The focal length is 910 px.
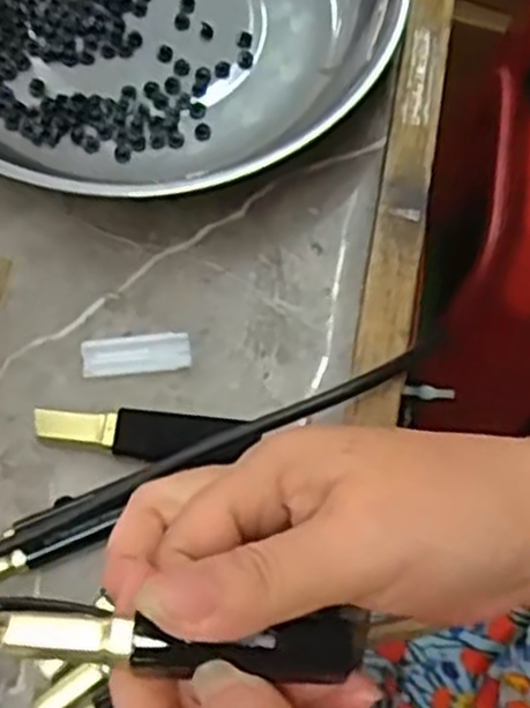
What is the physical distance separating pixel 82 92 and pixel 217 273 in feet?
0.342

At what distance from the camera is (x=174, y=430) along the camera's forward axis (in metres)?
0.333

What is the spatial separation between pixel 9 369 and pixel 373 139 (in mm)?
181

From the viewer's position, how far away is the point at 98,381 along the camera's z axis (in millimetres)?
351

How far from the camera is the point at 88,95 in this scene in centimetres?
39.8

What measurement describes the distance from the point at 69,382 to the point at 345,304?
11.4 cm

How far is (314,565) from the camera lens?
0.214 metres

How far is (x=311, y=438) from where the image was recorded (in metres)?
0.243

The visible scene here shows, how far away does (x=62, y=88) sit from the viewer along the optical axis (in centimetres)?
40.0

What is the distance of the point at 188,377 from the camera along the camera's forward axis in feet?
1.154

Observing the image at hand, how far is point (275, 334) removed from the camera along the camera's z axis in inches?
14.20

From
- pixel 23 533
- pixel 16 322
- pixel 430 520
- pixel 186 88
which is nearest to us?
pixel 430 520

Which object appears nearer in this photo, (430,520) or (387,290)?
(430,520)

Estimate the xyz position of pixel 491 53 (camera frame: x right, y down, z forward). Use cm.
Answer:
(20.4, -27.1, 83.1)

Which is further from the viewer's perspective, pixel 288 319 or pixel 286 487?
pixel 288 319

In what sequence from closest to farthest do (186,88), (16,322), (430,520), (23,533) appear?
(430,520)
(23,533)
(16,322)
(186,88)

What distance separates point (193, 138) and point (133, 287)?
7.4 centimetres

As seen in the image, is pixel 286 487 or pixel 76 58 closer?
pixel 286 487

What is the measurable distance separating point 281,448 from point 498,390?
1.445 ft

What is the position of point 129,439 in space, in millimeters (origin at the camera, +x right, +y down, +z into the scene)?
(-50, 32, 333)

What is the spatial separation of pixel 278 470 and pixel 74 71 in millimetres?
242

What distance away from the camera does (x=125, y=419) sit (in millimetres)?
336

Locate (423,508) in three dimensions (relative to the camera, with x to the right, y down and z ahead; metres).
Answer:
(0.039, 0.038, 0.225)
